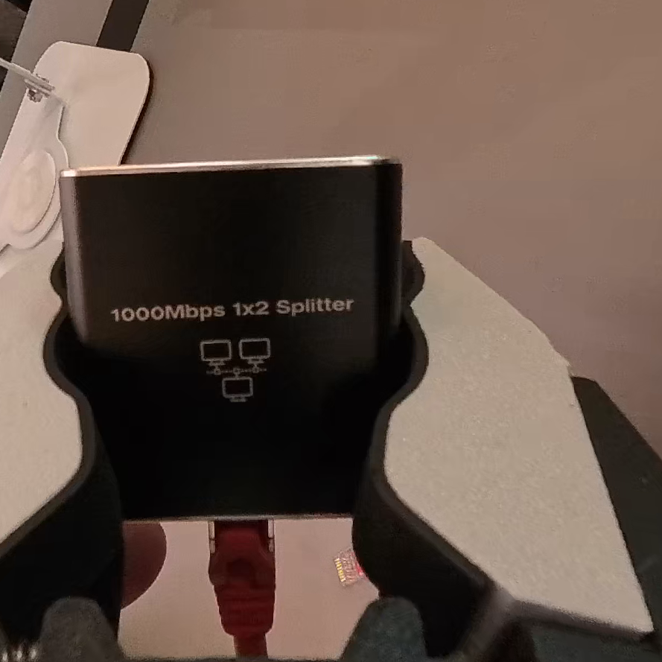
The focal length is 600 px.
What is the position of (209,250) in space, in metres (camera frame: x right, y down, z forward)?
(-0.019, -0.012, 0.087)

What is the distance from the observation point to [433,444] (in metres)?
0.08

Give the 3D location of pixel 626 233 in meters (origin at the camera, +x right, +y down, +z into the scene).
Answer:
(0.091, -0.033, 0.206)

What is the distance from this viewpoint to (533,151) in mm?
226

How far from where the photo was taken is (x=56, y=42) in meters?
0.43

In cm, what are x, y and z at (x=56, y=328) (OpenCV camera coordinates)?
(-4.5, -0.1, 9.2)

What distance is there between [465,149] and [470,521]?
193mm

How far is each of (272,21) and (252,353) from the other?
274 mm

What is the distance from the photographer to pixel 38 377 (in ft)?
0.27

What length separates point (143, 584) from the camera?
0.12 meters

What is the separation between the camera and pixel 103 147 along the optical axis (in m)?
0.37

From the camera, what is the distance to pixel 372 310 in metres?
0.09

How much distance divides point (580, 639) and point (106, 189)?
7.8 cm

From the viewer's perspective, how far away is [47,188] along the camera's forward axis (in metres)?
0.39

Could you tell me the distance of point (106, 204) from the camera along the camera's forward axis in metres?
0.08
